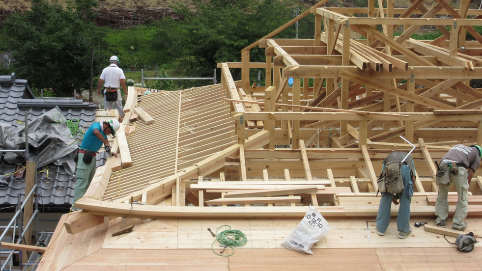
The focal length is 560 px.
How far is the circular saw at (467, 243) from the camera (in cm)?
645.3
